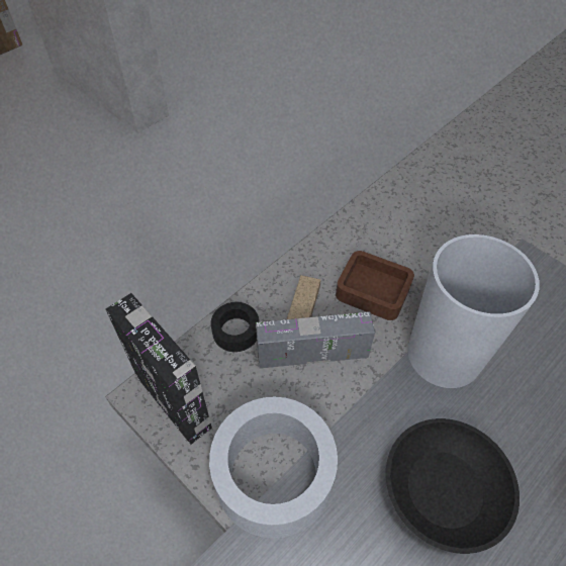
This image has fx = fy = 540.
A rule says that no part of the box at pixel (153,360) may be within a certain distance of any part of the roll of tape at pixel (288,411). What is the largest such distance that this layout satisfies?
20 millimetres.
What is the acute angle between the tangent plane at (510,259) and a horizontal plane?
89 degrees.
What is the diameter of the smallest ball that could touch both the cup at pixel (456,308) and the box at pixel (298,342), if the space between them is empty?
39 millimetres.
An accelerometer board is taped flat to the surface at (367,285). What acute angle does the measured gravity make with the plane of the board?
90 degrees.
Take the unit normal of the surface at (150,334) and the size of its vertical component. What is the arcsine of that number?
90 degrees.
